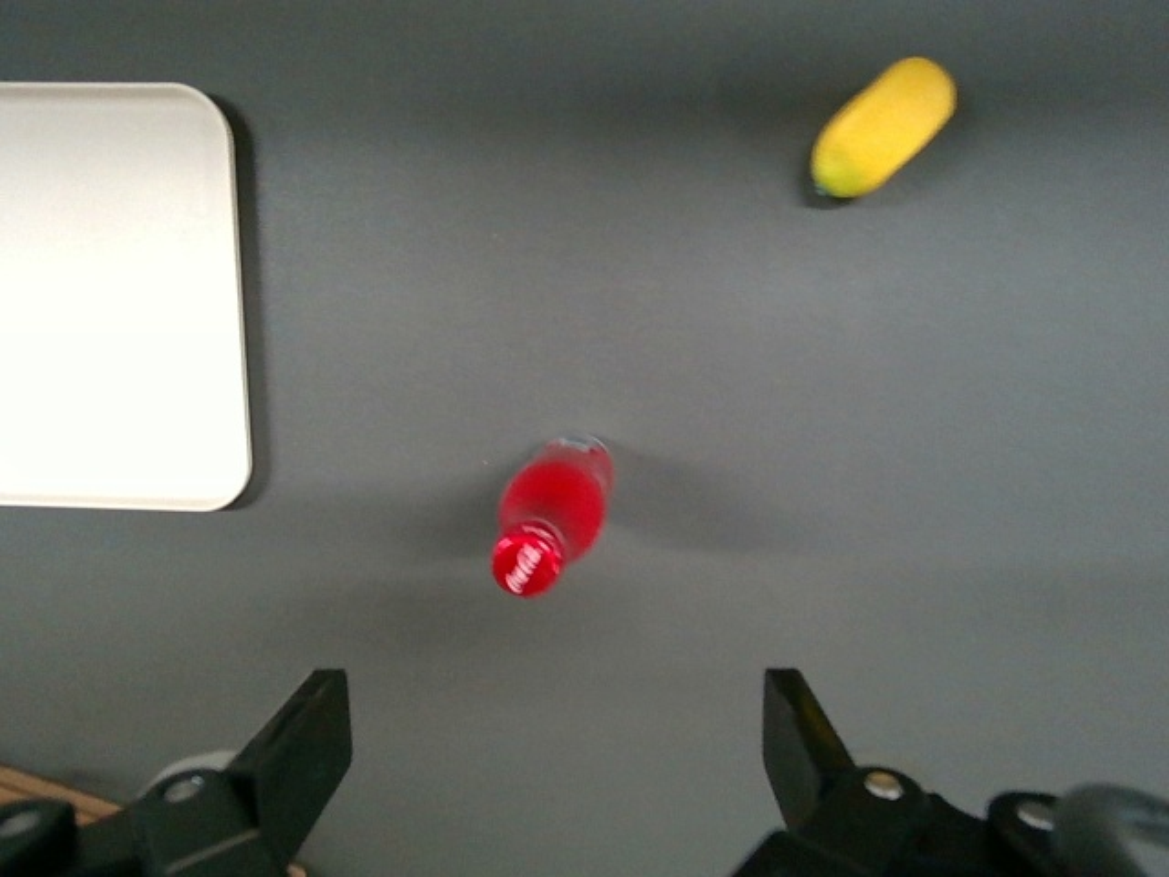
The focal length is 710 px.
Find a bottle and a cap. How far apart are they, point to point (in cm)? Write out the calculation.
Bottle: pixel (554, 501), depth ≈ 31.3 cm
Cap: pixel (530, 552), depth ≈ 27.8 cm
Gap across the image ≈ 1.9 cm
Depth gap = 31.3 − 27.8 = 3.5 cm
Distance = √(gap across the image² + depth gap²) = √(1.9² + 3.5²) = 4.0 cm
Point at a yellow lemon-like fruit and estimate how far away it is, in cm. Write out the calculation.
Location: (895, 117)
Edge pixels: (853, 97), (909, 160)
Apparent size = √((909 − 853)² + (160 − 97)²) = 84 px
Physical size ≈ 4.6 cm
Distance = focal length × physical size / apparent size = 710 × 4.6 / 84 = 38.9 cm
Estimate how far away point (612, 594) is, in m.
0.467
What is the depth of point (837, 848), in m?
0.080
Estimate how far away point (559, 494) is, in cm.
32.3
